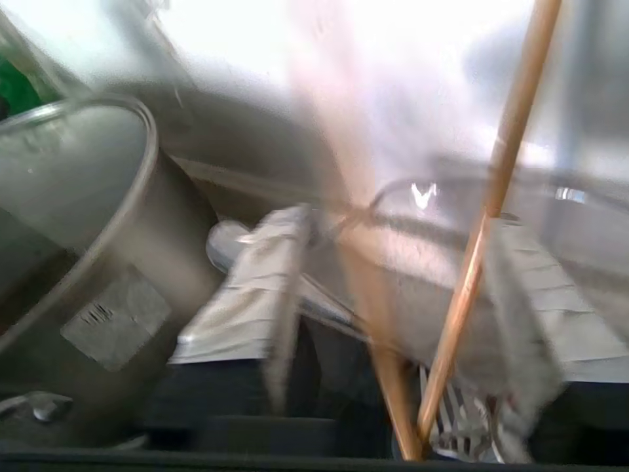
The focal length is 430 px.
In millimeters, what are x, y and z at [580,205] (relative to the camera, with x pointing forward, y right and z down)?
(186, 123, -14)

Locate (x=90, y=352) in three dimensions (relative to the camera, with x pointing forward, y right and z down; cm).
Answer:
(20.0, -10.1, 5.3)

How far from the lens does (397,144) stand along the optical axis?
227 millimetres

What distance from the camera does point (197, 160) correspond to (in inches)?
14.88

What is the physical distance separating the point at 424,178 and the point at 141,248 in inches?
5.88

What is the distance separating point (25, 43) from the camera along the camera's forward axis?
1.264 feet

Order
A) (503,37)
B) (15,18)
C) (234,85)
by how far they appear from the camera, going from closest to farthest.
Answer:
(503,37) < (234,85) < (15,18)

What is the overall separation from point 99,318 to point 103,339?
0.011 metres

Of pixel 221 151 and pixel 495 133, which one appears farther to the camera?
pixel 221 151

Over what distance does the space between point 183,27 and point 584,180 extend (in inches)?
9.23

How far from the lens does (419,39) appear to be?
177mm

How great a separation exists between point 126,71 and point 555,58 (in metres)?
0.300

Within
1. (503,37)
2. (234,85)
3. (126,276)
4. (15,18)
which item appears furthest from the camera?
(15,18)

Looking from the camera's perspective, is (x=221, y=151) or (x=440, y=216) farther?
(x=221, y=151)

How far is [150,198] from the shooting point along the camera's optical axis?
0.215 meters

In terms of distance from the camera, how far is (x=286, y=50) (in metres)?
0.225

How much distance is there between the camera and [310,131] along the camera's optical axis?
0.262 metres

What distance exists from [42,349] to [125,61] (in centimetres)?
22.4

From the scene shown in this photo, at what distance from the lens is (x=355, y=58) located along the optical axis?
7.99 inches

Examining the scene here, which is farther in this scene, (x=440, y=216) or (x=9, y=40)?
(x=9, y=40)

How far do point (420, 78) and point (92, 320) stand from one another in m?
0.183

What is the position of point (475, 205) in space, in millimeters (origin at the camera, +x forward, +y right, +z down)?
(226, 88, -17)

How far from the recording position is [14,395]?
0.180 metres
